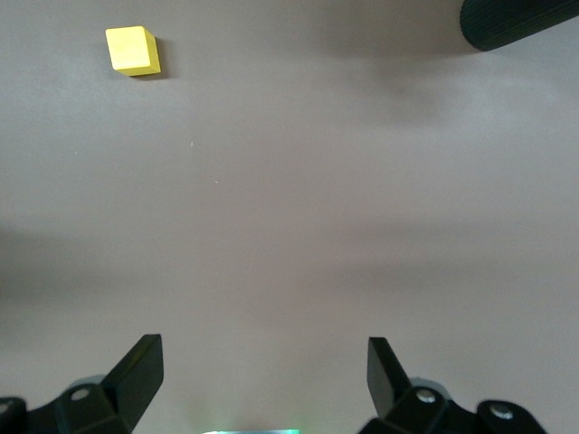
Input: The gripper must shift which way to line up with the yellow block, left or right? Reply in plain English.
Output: Aligning the TCP with the yellow block requires a shift to the left.
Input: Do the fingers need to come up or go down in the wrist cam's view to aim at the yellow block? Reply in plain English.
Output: Aiming the end effector at the yellow block requires, in the camera image, a move up.
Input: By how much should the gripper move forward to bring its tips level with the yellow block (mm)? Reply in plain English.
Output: Moving straight along its axis, the tool tip reaches the level of the yellow block after 315 mm.
